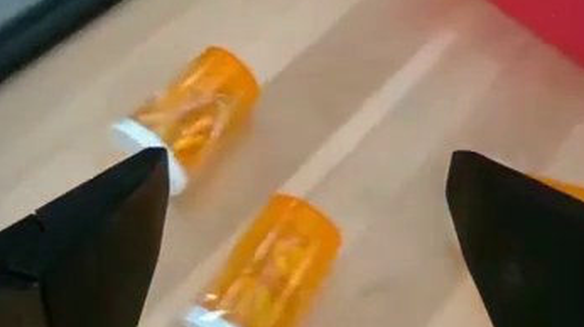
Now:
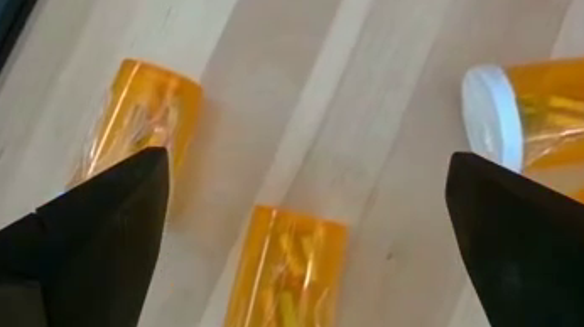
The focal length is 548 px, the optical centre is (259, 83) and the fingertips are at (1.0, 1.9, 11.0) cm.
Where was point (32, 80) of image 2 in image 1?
[112, 41]
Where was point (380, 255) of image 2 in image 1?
[357, 289]
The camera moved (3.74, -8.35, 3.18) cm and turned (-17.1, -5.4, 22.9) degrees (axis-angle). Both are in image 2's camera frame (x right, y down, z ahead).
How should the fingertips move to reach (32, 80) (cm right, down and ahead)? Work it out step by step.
Match in image 1: (112, 41)
Lens distortion: small
With the camera's turn undone = (112, 41) rotated by (17.1, 5.4, -22.9) degrees = (121, -71)
Parallax in y = -71 - 80 = -151 px
Pixels from centre = -71 - 83 = -154 px
Depth = (focal length · move down - pixels from centre · move ahead) / parallax = (548 · (-8.35) - (-154) · 3.18) / (-151) = (-4575.8 - (-489.72)) / (-151) = -4086.08 / (-151) = 27.1 cm
Right of the camera = (x - centre x) · depth / focal length = (32 - 259) · 27.1 / 548 = -11.2 cm
Down from the camera = (y - centre y) · depth / focal length = (80 - 83) · 27.1 / 548 = -0.1 cm
From the fingertips = (right, down, depth) - fingertips = (-11.2, -0.1, 27.1) - (1.0, 1.9, 11.0) = (-12.2, -2.0, 16.1) cm
Is that point where the fingertips would close? no
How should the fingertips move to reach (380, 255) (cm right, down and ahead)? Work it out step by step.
Match in image 1: (357, 289)
Lens distortion: small
With the camera's turn undone = (357, 289) rotated by (17.1, 5.4, -22.9) degrees = (443, 62)
Parallax in y = 62 - 255 = -193 px
Pixels from centre = 62 - 83 = -21 px
Depth = (focal length · move down - pixels from centre · move ahead) / parallax = (548 · (-8.35) - (-21) · 3.18) / (-193) = (-4575.8 - (-66.78)) / (-193) = -4509.02 / (-193) = 23.4 cm
Right of the camera = (x - centre x) · depth / focal length = (380 - 259) · 23.4 / 548 = 5.2 cm
Down from the camera = (y - centre y) · depth / focal length = (255 - 83) · 23.4 / 548 = 7.3 cm
From the fingertips = (right, down, depth) - fingertips = (5.2, 7.3, 23.4) - (1.0, 1.9, 11.0) = (4.2, 5.4, 12.4) cm
Is that point where the fingertips would close? no
